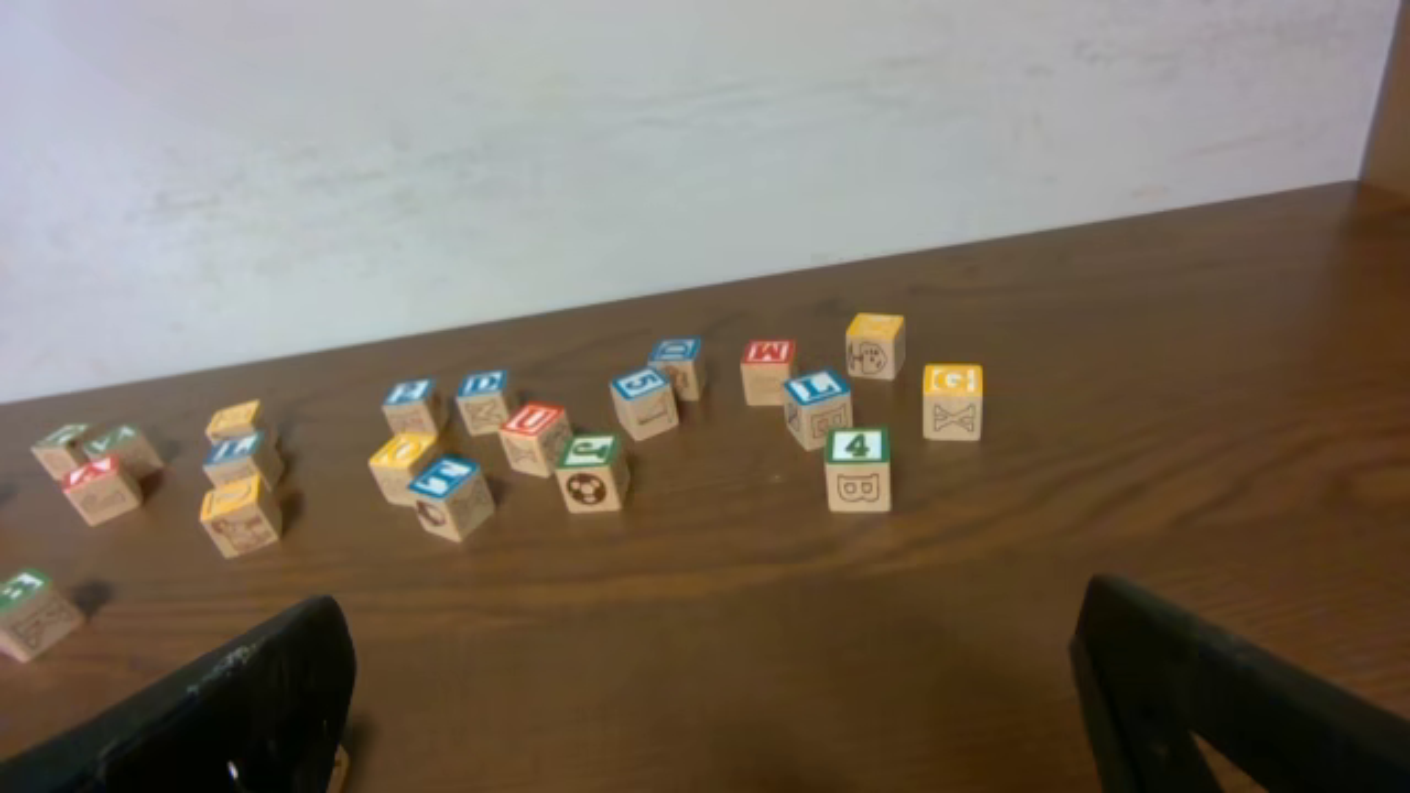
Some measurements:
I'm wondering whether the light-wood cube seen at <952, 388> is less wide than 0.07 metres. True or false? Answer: True
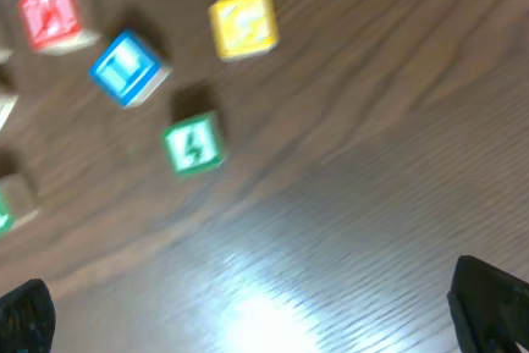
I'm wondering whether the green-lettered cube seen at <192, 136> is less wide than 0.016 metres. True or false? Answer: False
